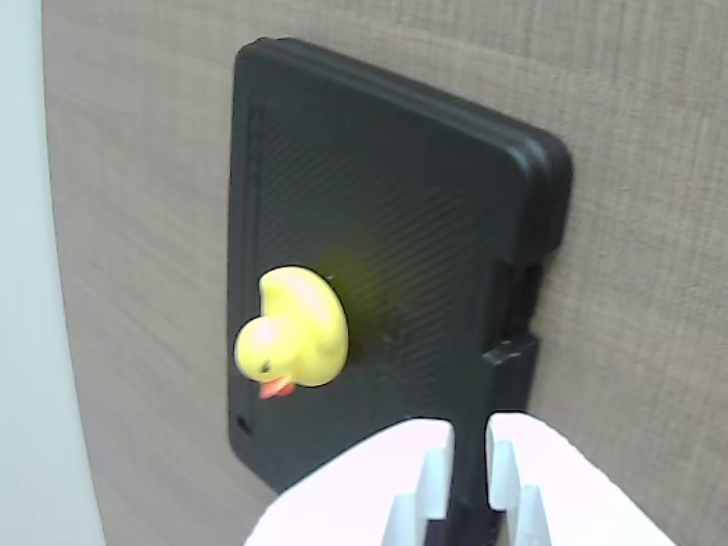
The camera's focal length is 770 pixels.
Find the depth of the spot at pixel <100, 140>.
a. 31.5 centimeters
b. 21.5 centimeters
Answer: a
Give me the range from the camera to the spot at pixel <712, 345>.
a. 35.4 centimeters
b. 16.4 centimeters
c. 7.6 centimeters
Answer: b
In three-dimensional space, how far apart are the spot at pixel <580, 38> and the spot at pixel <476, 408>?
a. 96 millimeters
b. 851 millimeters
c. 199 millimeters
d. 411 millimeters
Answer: a
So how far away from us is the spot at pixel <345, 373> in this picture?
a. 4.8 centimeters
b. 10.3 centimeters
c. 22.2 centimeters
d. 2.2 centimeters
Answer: c
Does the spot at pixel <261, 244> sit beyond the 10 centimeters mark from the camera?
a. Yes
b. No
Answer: a
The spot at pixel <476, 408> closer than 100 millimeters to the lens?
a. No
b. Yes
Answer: a
